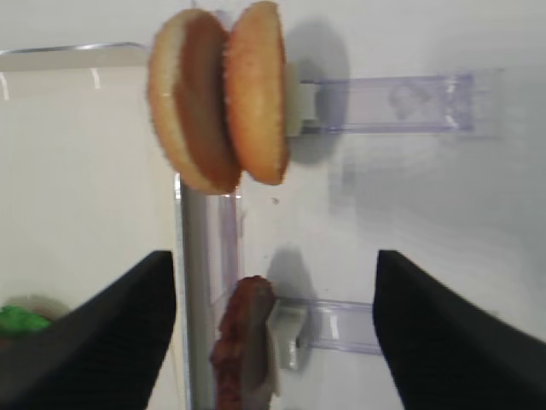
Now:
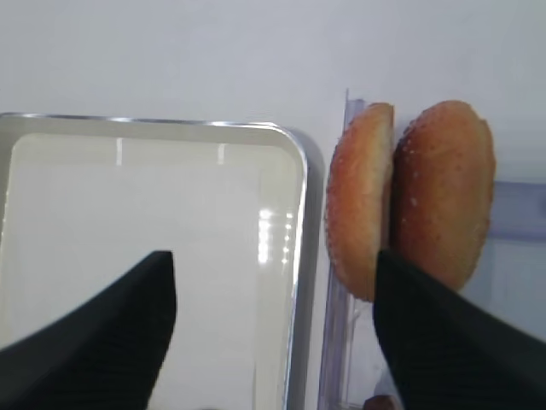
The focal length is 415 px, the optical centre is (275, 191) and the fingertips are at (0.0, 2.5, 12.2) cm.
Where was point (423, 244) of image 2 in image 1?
[240, 137]
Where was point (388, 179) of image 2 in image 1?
[182, 80]
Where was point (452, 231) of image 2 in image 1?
[254, 123]
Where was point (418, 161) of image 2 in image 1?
[228, 61]
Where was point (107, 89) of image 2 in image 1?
out of view
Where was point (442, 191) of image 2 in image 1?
[241, 87]
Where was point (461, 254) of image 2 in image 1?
[266, 143]
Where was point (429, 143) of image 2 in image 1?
[233, 43]
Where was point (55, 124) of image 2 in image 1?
out of view
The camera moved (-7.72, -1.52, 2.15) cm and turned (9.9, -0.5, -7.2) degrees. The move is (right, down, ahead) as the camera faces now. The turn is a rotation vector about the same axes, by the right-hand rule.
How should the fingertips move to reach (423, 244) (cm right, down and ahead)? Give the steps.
Match in image 1: (240, 137)
Lens distortion: small
With the camera's turn undone = (240, 137) rotated by (-9.9, 0.5, 7.2) degrees = (246, 205)
Disparity in x = 246 - 423 = -177 px
Pixels from centre = 246 - 275 = -29 px
Depth = (focal length * move right - pixels from centre * move ahead) / disparity = (415 * (-7.72) - (-29) * 2.15) / (-177) = (-3203.8 - (-62.35)) / (-177) = -3141.45 / (-177) = 17.7 cm
Right of the camera = (x - centre x) * depth / focal length = (423 - 275) * 17.7 / 415 = 6.3 cm
Down from the camera = (y - centre y) * depth / focal length = (244 - 191) * 17.7 / 415 = 2.3 cm
From the fingertips = (right, down, depth) - fingertips = (6.3, 2.3, 17.7) - (0.0, 2.5, 12.2) = (6.3, -0.2, 5.5) cm
Between the fingers? no
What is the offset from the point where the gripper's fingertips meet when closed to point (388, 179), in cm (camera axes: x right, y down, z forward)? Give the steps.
Match in image 1: (182, 80)
Lens distortion: small
With the camera's turn undone = (182, 80) rotated by (-9.9, 0.5, 7.2) degrees = (198, 144)
Disparity in x = 198 - 388 = -190 px
Pixels from centre = 198 - 275 = -77 px
Depth = (focal length * move right - pixels from centre * move ahead) / disparity = (415 * (-7.72) - (-77) * 2.15) / (-190) = (-3203.8 - (-165.55)) / (-190) = -3038.25 / (-190) = 16.0 cm
Right of the camera = (x - centre x) * depth / focal length = (388 - 275) * 16.0 / 415 = 4.4 cm
Down from the camera = (y - centre y) * depth / focal length = (179 - 191) * 16.0 / 415 = -0.5 cm
From the fingertips = (right, down, depth) - fingertips = (4.4, -0.5, 16.0) - (0.0, 2.5, 12.2) = (4.4, -3.0, 3.8) cm
Between the fingers? no
